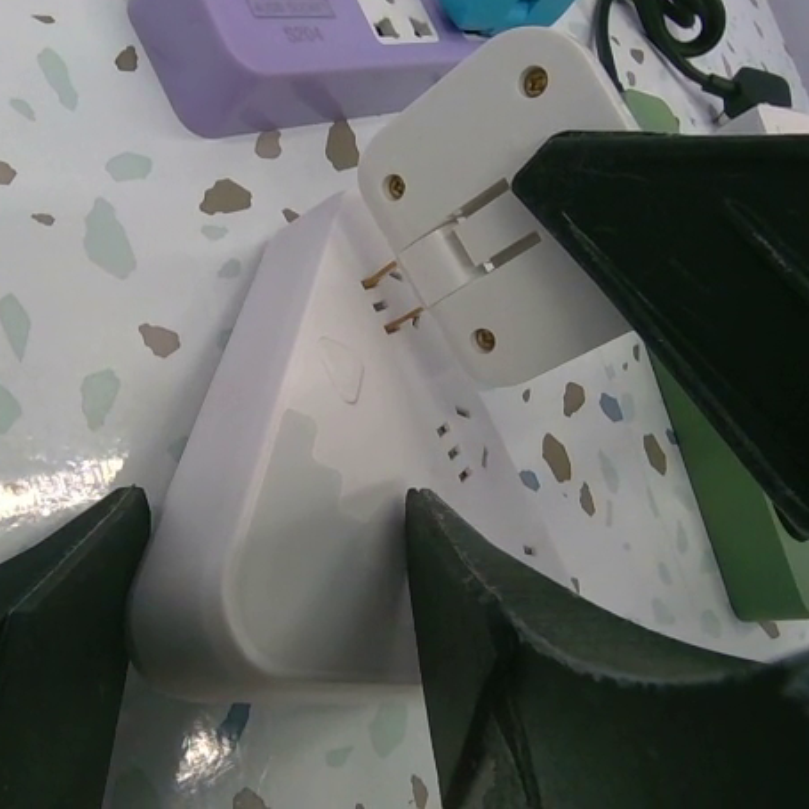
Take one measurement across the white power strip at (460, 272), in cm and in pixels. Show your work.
Real size: about 13.5 cm
Opposite edges: (311, 696), (546, 31)
Size in pixels = sqrt((546 - 311)^2 + (696 - 31)^2) = 705 px
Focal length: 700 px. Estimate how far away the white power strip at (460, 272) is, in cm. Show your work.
Distance = focal length * real size / size in pixels = 700 * 13.5 / 705 = 13.4 cm
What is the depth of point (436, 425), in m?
0.178
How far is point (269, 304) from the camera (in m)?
0.173
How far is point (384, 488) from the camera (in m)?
0.155
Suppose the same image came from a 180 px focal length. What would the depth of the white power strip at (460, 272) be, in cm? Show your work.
Distance = focal length * real size / size in pixels = 180 * 13.5 / 705 = 3.4 cm
